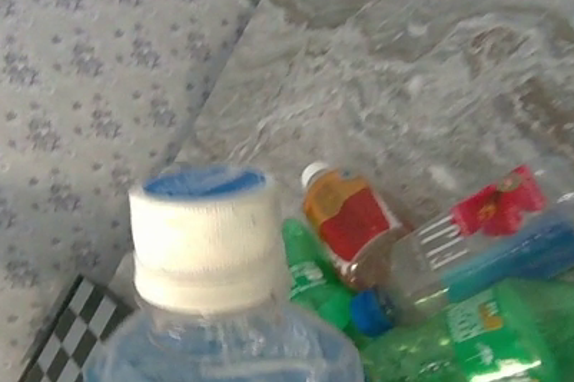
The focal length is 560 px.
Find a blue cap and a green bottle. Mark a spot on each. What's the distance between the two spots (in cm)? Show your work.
Blue cap: at (375, 318), depth ≈ 36.6 cm
Green bottle: at (521, 336), depth ≈ 27.4 cm
Difference across the image ≈ 5.2 cm
Depth difference = 36.6 - 27.4 = 9.2 cm
Straight-line distance = √(difference across the image² + depth difference²) = √(5.2² + 9.2²) = 10.6 cm
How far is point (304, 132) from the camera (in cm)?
58.8
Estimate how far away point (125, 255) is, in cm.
80.8
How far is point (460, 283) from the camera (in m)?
0.323
